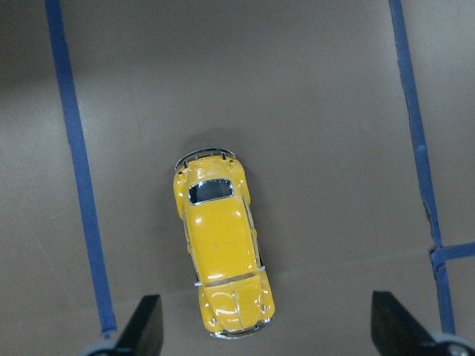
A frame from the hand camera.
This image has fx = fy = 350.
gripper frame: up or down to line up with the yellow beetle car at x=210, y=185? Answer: up
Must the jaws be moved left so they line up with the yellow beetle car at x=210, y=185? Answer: yep
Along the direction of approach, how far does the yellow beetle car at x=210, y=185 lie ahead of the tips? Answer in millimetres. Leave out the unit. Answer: 56
